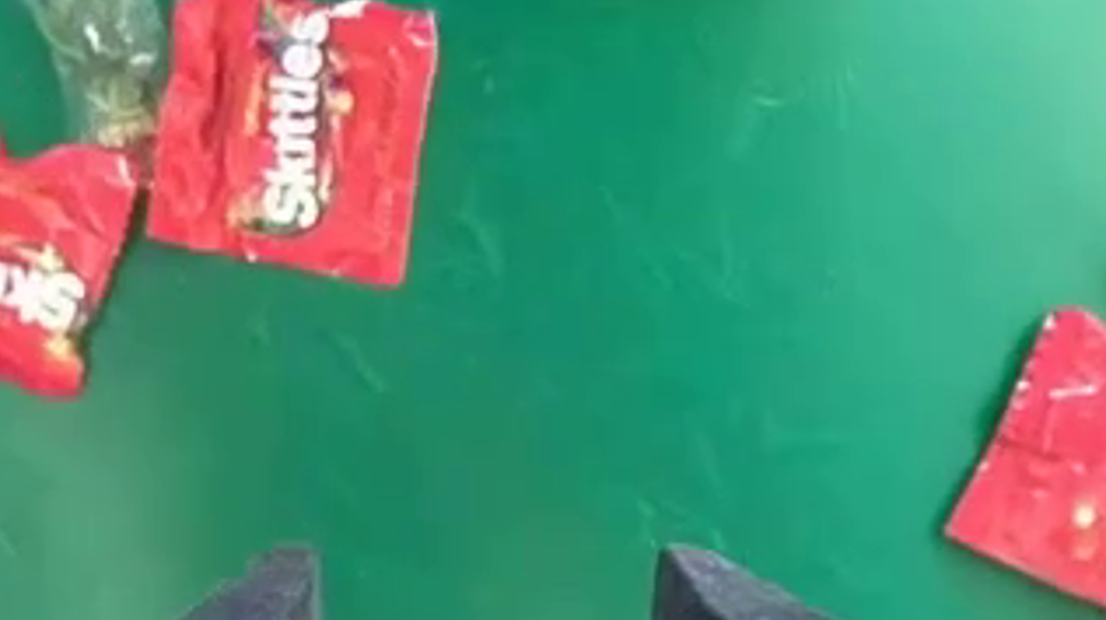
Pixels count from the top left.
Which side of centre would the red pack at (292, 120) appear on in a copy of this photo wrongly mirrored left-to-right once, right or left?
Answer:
Right.
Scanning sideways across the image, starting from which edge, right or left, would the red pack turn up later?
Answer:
Right.
